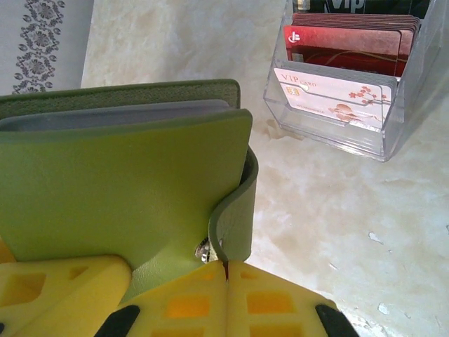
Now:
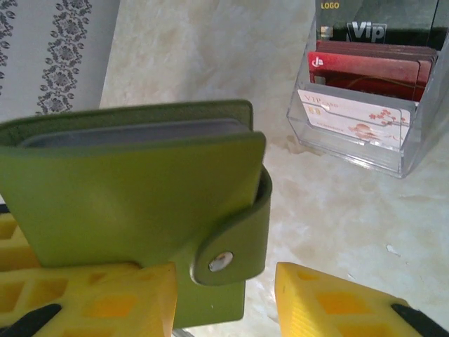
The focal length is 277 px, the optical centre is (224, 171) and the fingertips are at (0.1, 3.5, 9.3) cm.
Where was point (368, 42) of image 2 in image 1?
[347, 13]
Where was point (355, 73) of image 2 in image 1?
[333, 48]
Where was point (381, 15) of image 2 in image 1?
out of view
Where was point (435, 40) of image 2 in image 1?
[418, 7]
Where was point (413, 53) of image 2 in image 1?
[394, 22]
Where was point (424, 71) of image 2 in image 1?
[406, 43]
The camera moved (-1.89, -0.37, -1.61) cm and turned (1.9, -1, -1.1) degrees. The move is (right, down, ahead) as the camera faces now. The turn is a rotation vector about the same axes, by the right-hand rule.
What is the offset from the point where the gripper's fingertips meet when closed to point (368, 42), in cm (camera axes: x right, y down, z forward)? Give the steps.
Match in image 1: (347, 13)
Lens distortion: small
With the camera's turn undone = (347, 13) rotated by (-1.9, 1, 1.1) degrees = (353, 26)
Parallax in y = 26 − 42 = -16 px
Pixels from centre = 26 − 171 = -145 px
Depth = (focal length × move down − pixels from centre × move ahead) / parallax = (277 × (-0.37) − (-145) × (-1.61)) / (-16) = (-102.49 − 233.45) / (-16) = -335.94 / (-16) = 21.0 cm
Right of the camera ≈ 11.1 cm
Down from the camera ≈ -9.9 cm
From the fingertips = (right, down, depth) − fingertips = (11.1, -9.9, 21.0) − (0.1, 3.5, 9.3) = (11.0, -13.4, 11.7) cm
Would closing now pinch that exact spot? no
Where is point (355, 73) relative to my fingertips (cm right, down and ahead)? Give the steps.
Match in image 1: (333, 48)
Lens distortion: small
With the camera's turn undone = (333, 48) rotated by (-1.9, 1, 1.1) degrees = (339, 60)
Parallax in x = 339 − 355 = -16 px
Pixels from centre = 339 − 224 = 115 px
Depth = (focal length × move right − pixels from centre × move ahead) / parallax = (277 × (-1.89) − 115 × (-1.61)) / (-16) = (-523.53 − (-185.15)) / (-16) = -338.38 / (-16) = 21.1 cm
Right of the camera = (x − centre x) × depth / focal length = (355 − 224) × 21.1 / 277 = 10.0 cm
Down from the camera = (y − centre y) × depth / focal length = (73 − 171) × 21.1 / 277 = -7.5 cm
From the fingertips = (right, down, depth) − fingertips = (10.0, -7.5, 21.1) − (0.1, 3.5, 9.3) = (9.9, -11.0, 11.8) cm
Would closing now pinch that exact spot? no
